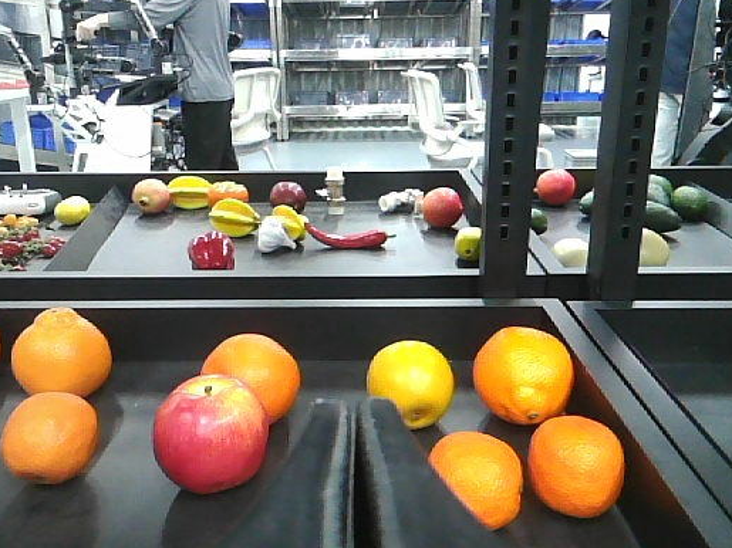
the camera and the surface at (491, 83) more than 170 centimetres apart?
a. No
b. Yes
a. No
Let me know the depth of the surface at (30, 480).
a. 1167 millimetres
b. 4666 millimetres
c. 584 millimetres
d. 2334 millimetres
c. 584 millimetres
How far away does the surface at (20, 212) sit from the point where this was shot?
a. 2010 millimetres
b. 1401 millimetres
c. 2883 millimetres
b. 1401 millimetres
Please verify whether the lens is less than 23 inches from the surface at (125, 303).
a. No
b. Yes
a. No
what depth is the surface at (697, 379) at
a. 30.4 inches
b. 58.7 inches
a. 30.4 inches
